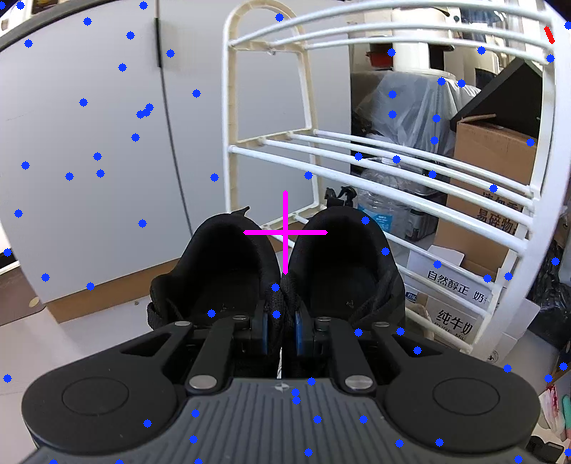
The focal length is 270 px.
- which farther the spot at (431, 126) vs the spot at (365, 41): the spot at (431, 126)
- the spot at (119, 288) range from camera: 0.602 metres
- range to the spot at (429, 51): 0.570 metres
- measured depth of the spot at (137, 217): 0.543 metres
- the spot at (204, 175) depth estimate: 0.579 metres
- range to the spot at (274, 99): 0.568 metres
